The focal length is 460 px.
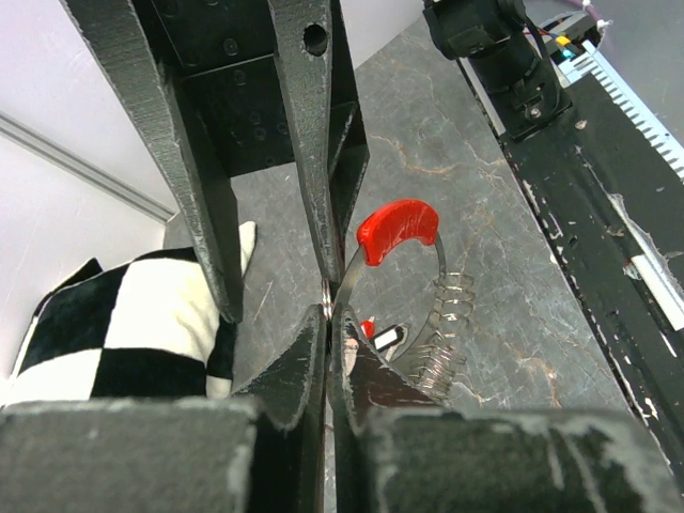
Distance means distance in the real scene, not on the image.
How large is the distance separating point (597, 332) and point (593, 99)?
247mm

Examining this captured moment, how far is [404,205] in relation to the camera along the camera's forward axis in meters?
0.184

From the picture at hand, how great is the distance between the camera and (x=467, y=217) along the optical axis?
1.696 ft

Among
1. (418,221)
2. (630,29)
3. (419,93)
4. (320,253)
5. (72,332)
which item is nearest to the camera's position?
(320,253)

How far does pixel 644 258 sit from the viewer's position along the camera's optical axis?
382 millimetres

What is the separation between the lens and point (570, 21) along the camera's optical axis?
0.540m

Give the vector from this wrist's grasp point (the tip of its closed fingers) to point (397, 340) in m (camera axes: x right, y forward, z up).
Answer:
(0.063, 0.353, -0.072)

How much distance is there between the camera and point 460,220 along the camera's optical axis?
0.522m

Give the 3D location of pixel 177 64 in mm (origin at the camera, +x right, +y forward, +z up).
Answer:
(-57, 158, 66)

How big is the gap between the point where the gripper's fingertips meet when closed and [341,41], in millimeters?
95

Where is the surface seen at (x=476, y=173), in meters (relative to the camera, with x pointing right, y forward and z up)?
(0.155, 0.536, 0.096)

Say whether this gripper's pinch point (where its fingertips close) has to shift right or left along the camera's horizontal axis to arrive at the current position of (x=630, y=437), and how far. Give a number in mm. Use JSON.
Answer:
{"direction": "right", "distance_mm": 24}

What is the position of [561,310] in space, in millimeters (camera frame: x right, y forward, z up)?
(194, 408, -48)

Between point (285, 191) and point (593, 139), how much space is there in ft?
1.552

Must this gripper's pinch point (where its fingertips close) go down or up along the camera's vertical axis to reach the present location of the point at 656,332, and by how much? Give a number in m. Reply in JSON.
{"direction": "down", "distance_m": 0.040}

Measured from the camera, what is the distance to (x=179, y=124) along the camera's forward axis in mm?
145

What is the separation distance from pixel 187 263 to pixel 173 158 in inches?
21.81

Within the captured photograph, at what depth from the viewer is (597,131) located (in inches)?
17.94

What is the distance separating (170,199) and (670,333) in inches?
38.57

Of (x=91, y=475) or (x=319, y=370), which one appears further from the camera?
(x=319, y=370)

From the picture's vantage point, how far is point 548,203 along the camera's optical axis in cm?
46.1

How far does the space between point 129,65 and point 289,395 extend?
0.116 m

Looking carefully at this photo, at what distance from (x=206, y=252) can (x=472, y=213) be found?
41.7cm

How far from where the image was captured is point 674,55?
44.2 centimetres

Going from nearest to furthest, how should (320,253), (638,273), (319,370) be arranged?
(319,370), (320,253), (638,273)

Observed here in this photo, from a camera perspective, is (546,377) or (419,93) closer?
(546,377)

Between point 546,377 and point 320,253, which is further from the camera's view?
point 546,377
